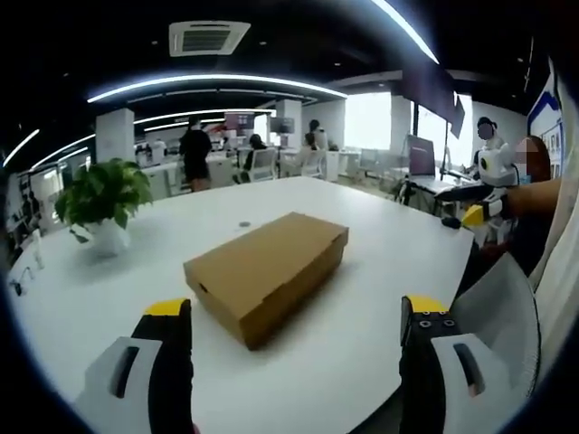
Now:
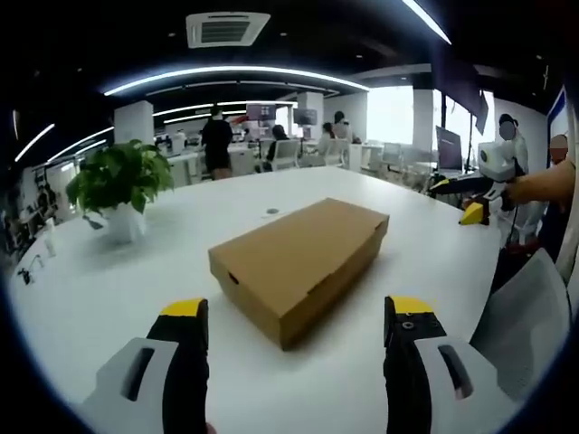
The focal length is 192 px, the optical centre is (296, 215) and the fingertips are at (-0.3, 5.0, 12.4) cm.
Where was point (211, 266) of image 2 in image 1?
[186, 277]
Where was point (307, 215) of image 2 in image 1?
[272, 229]
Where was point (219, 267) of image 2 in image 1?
[192, 278]
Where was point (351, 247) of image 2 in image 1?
[307, 259]
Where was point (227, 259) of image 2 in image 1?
[199, 272]
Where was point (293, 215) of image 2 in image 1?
[261, 229]
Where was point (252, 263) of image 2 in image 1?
[221, 275]
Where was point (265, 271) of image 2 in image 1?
[230, 282]
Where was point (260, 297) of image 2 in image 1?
[224, 303]
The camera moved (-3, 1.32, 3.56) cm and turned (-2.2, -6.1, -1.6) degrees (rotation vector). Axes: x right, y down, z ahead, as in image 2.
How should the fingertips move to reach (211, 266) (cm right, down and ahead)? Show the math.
In image 1: (186, 277)
Lens distortion: too large to triangulate
Depth ≈ 26.0 cm
Right of the camera ≈ -12.8 cm
Down from the camera ≈ 7.6 cm
Offset = (right, down, depth) − fingertips = (-12.8, 7.6, 26.0) − (-0.3, 5.0, 12.4) = (-12.5, 2.6, 13.6) cm
If I closed now, would that point be between the fingertips? no
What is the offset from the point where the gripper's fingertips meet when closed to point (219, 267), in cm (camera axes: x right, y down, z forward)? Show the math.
In image 1: (192, 278)
Lens distortion: too large to triangulate
Depth ≈ 23.7 cm
Right of the camera ≈ -10.4 cm
Down from the camera ≈ 7.0 cm
Offset = (right, down, depth) − fingertips = (-10.4, 7.0, 23.7) − (-0.3, 5.0, 12.4) = (-10.1, 2.0, 11.3) cm
If I closed now, would that point be between the fingertips? no
